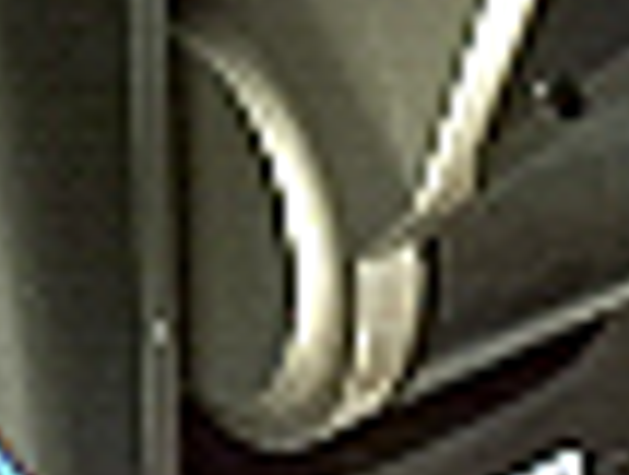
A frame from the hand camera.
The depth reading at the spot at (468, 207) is 25.4 cm.
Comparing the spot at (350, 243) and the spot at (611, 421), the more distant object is the spot at (611, 421).
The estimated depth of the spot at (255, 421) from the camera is 28.1 cm.
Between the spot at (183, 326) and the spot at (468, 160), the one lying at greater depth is the spot at (183, 326).
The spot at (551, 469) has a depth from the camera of 46.2 cm.
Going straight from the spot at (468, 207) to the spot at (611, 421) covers 26.4 cm.
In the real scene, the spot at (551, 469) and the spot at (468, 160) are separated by 27.3 cm, point to point.
